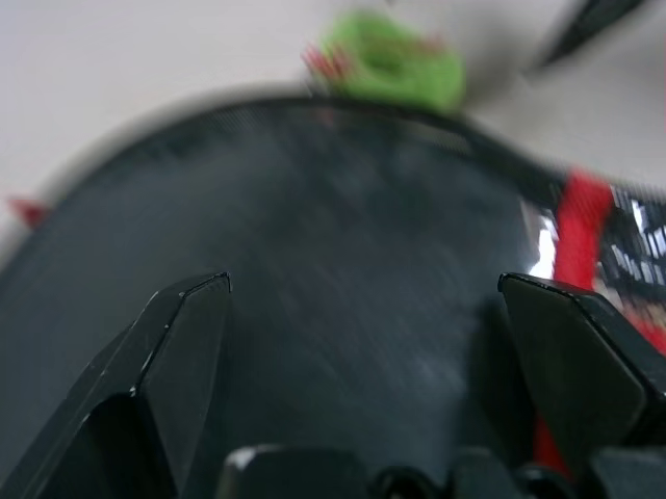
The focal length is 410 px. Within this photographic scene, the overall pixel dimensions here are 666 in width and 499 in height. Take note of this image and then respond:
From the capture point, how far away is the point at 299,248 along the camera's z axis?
0.119 m

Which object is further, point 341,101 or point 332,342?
point 341,101

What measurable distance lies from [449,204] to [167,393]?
0.310ft

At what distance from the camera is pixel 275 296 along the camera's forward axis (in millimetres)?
110

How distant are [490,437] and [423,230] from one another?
57 mm

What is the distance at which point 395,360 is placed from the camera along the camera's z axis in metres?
0.100

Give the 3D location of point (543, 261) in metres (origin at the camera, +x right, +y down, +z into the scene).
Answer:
(0.059, 0.002, 0.113)

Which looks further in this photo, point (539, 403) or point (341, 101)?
point (341, 101)

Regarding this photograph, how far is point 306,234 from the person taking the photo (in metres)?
0.122

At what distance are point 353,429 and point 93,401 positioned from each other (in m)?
0.055

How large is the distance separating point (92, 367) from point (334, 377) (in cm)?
5.3

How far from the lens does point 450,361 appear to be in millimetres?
99

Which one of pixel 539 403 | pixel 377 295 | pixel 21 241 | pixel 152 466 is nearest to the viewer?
pixel 152 466

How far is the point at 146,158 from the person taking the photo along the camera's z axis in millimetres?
142

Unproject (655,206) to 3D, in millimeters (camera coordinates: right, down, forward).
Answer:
(93, -14, 115)

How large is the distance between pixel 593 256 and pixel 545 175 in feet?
0.099

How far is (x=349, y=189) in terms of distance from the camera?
0.426ft

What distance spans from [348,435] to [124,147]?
4.85 inches

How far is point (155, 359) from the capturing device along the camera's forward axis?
0.062 m

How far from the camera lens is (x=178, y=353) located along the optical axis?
68mm

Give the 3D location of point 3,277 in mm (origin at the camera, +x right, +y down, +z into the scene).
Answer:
(-104, 7, 127)

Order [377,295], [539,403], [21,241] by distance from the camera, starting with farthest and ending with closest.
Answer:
[21,241] > [377,295] > [539,403]

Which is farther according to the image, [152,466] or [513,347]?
[513,347]
